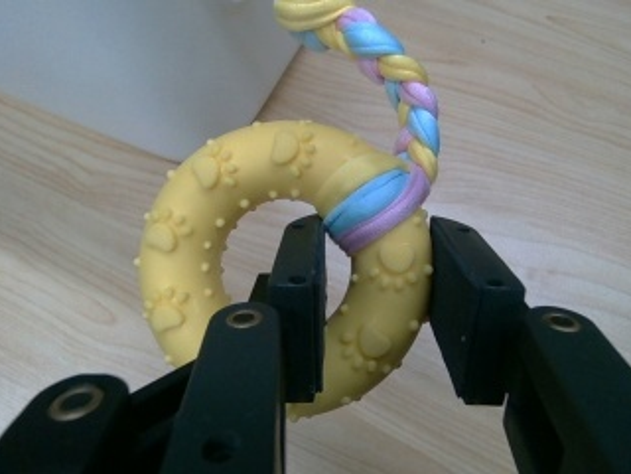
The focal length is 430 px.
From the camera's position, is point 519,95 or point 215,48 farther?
point 519,95

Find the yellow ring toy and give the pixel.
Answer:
(215, 253)

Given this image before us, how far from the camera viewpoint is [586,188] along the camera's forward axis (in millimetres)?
240

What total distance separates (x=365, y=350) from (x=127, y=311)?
6.79 inches

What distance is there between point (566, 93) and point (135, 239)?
0.277 meters

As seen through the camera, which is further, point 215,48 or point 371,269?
point 215,48

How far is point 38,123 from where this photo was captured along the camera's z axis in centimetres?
27.0

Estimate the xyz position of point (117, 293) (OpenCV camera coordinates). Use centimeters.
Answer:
(-10.3, 2.9, 23.0)

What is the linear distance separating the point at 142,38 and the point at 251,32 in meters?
0.058

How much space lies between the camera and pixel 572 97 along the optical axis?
0.864 ft

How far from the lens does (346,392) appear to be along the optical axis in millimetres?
93

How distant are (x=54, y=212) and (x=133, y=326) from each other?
0.083 metres

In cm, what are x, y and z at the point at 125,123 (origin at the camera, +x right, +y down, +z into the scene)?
(-9.8, -5.9, 22.7)

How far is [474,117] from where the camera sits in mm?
259

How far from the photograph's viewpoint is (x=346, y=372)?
9.3cm

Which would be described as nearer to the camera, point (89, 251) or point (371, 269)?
point (371, 269)

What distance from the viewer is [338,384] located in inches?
3.67

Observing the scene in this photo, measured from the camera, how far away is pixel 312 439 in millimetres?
202
